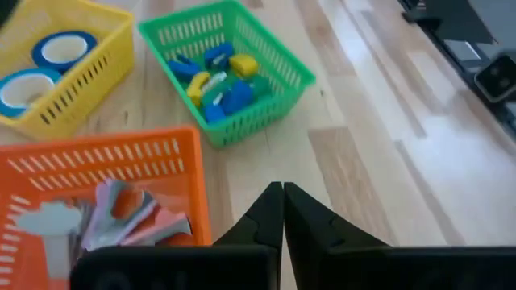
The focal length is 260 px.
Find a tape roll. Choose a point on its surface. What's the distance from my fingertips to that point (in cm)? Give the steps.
Where the fingertips would meet: pixel (284, 193), depth ≈ 11.0 cm
Tape roll: pixel (60, 51), depth ≈ 26.9 cm
Forward = object depth - fingertip depth = 26.9 - 11.0 = 15.9 cm
Right of the fingertips ≈ -21.8 cm
Down from the fingertips ≈ -12.0 cm
Distance = √(forward² + right² + down²) = √(15.9² + (-21.8)² + (-12.0)²) = 29.5 cm
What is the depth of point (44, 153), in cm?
18.2
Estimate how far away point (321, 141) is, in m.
0.268
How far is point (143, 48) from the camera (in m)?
0.319
